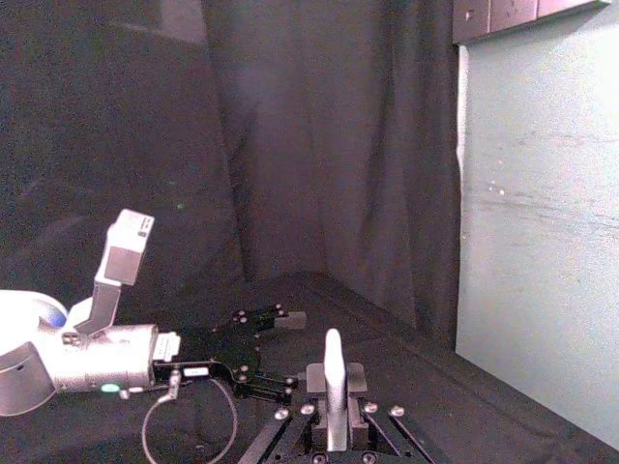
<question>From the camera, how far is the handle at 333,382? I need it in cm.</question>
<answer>14.5</answer>
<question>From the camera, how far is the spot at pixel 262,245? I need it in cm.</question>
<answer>85.6</answer>
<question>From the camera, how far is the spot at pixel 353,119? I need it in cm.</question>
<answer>80.9</answer>
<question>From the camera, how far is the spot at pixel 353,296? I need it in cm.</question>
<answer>75.3</answer>
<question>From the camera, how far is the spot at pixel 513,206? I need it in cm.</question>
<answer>74.9</answer>
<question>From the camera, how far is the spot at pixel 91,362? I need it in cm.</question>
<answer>32.6</answer>
